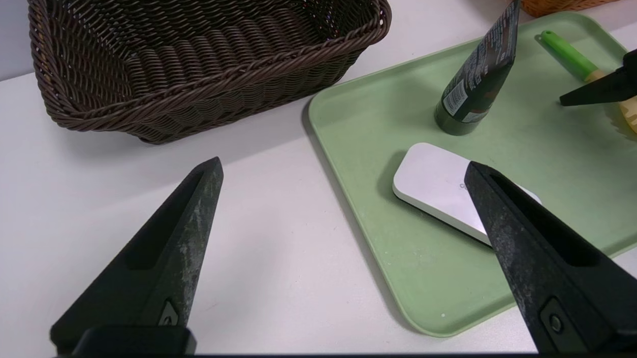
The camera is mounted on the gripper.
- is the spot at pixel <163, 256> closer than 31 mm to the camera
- nope
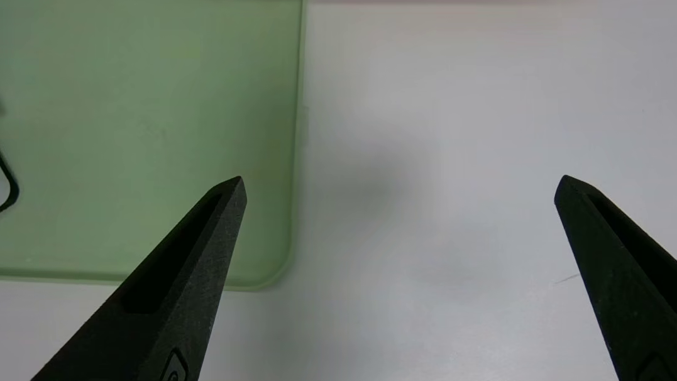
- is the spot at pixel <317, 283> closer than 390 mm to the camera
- yep
